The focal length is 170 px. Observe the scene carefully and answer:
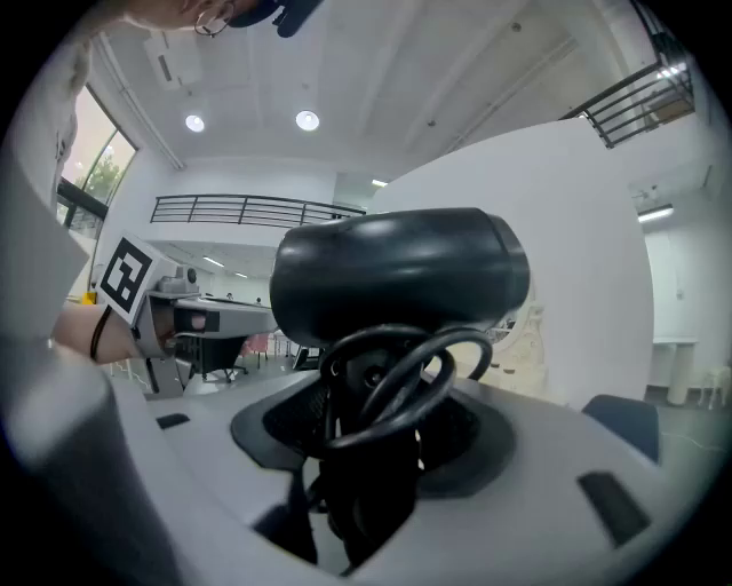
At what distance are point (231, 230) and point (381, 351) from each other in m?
4.209

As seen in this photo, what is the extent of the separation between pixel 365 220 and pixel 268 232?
12.880 ft

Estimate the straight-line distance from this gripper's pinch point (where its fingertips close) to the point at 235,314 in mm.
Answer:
120

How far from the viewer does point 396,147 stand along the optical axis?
3.733 meters

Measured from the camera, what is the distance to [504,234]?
3.31 inches

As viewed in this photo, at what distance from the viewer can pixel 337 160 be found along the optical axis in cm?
362.2

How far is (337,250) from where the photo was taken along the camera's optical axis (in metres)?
0.089

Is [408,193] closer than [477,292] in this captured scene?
No

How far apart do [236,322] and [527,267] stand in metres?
0.224

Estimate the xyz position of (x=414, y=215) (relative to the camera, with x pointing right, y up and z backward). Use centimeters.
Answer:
(2.7, 4.2, -9.2)

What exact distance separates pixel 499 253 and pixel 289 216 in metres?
4.084

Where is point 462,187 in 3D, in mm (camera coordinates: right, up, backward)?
(689, 747, -1060)

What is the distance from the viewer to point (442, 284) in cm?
8.2

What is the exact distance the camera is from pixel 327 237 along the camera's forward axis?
9.2cm

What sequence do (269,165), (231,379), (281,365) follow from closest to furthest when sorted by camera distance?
(231,379), (281,365), (269,165)

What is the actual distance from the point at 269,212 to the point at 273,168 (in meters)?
1.155

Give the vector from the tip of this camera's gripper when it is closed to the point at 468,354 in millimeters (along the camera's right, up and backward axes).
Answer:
(617, -341, -823)

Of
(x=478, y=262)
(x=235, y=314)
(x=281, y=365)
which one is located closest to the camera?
(x=478, y=262)

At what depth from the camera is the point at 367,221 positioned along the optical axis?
0.094 metres

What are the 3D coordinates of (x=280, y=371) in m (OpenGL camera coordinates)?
(-1.344, -1.261, -2.350)

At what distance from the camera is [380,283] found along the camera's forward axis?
0.085m

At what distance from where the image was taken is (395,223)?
0.296 ft

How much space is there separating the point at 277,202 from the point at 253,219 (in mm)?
634

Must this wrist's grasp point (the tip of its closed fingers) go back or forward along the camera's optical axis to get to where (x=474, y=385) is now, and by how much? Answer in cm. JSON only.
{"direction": "back", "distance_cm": 3.8}

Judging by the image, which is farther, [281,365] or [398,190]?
[281,365]

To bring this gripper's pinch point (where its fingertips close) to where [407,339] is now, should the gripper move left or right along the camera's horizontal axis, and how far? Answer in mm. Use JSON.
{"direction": "right", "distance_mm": 28}
